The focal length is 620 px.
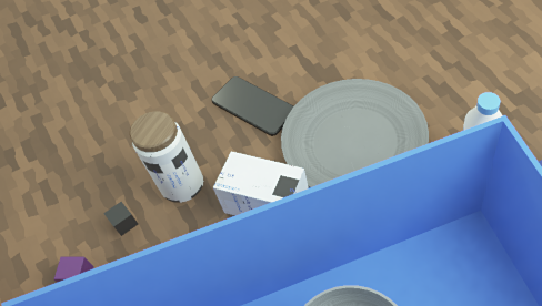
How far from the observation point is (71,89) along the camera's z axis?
3.833 ft

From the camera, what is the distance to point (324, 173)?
3.182 feet

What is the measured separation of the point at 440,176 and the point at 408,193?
46 mm

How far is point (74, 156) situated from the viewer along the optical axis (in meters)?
1.078

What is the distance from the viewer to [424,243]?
34.56 inches

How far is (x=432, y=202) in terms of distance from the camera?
0.821m

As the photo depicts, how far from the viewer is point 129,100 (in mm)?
1132

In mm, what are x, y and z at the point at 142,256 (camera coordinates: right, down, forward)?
(-138, 114, 694)

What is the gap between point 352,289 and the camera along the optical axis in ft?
2.385

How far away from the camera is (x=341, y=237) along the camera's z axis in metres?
0.814

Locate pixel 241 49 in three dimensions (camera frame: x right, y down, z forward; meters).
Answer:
(-0.051, -0.189, 1.163)

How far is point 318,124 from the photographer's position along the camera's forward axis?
1030 millimetres

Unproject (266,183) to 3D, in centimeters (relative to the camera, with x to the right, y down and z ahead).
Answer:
(-0.6, 4.4, 89.6)
